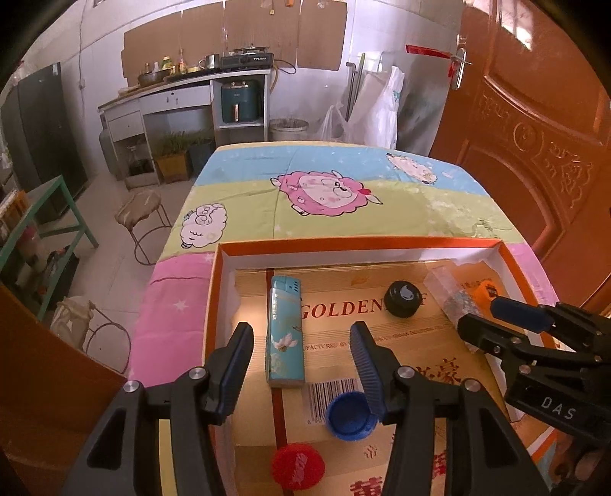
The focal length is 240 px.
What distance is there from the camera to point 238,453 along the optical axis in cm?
10.2

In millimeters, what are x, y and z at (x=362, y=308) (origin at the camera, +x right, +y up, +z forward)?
(45, -32, 173)

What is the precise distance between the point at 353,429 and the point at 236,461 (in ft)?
0.239

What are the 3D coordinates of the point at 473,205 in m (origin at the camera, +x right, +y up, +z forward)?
(0.285, 0.102, 0.308)

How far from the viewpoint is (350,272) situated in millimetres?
194

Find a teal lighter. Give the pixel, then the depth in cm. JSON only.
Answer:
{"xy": [286, 332], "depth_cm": 14.3}

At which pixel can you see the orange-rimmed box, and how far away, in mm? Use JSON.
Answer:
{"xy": [359, 242], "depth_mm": 182}

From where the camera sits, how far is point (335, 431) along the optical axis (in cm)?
10.6

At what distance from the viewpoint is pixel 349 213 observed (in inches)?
10.06

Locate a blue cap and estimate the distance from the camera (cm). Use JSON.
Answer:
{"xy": [349, 416], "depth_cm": 11.2}

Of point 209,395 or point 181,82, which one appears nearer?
point 209,395

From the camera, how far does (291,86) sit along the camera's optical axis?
1366mm

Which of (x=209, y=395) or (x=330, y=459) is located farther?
(x=330, y=459)

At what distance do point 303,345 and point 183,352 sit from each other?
0.085 metres

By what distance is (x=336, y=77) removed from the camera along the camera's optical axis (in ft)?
4.438

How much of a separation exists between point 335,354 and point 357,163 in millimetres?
301

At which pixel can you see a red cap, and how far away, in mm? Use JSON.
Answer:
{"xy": [298, 466], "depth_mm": 91}

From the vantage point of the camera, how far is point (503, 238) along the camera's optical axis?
262 millimetres

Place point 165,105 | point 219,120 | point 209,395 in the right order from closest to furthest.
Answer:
point 209,395 < point 165,105 < point 219,120

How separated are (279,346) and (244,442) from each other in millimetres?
66

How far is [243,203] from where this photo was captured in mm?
257
